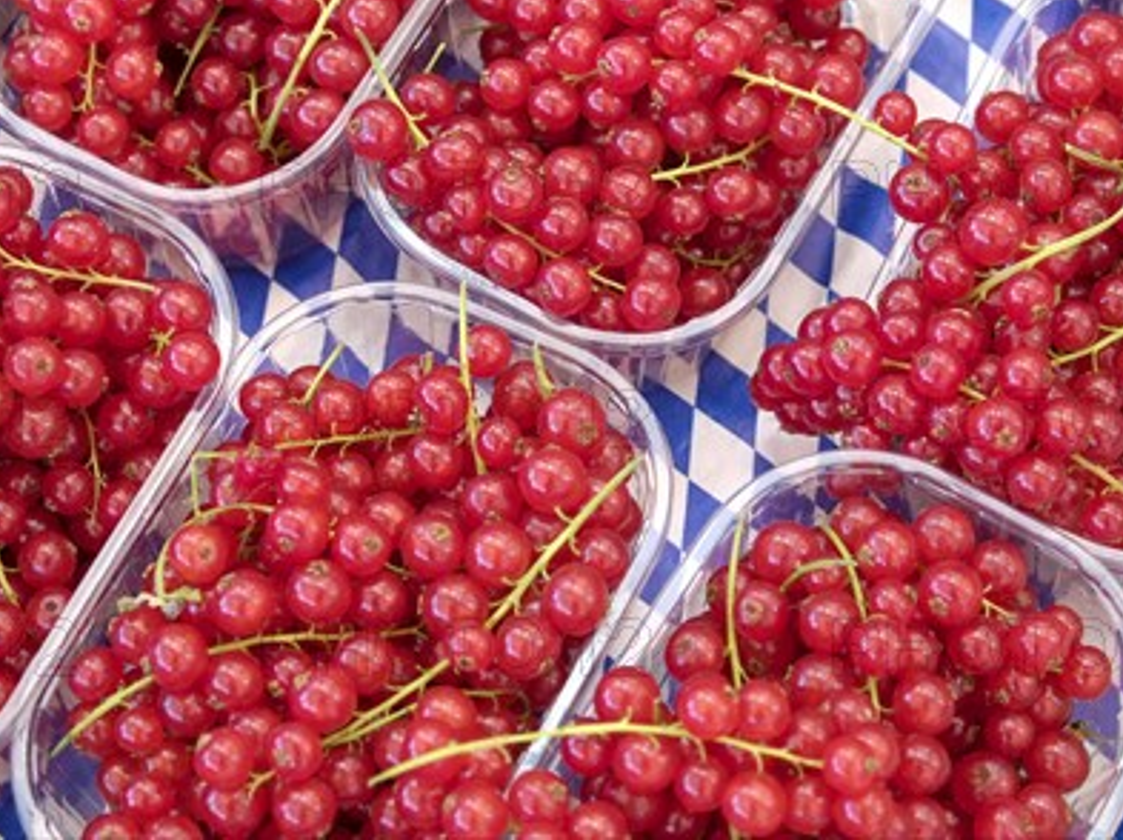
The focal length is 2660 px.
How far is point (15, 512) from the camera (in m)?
0.473
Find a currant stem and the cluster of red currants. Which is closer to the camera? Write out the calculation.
Currant stem: at (587, 732), depth ≈ 43.2 cm
Cluster of red currants: at (650, 64), depth ≈ 49.0 cm
Comparison: 43.2 < 49.0
Answer: currant stem
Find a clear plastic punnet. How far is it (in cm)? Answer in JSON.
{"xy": [861, 10], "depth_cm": 54.8}
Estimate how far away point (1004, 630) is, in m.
0.454
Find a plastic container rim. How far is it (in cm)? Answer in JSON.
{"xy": [841, 144], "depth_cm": 50.9}
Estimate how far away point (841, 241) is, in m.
0.533
